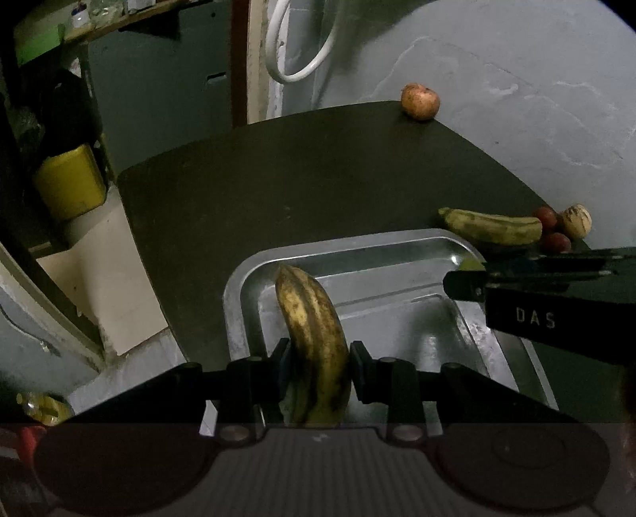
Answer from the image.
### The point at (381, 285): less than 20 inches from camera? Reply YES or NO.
YES

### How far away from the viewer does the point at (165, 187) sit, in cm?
25.0

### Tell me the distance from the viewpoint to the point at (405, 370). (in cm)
9.5

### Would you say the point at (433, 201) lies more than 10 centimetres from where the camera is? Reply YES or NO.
YES

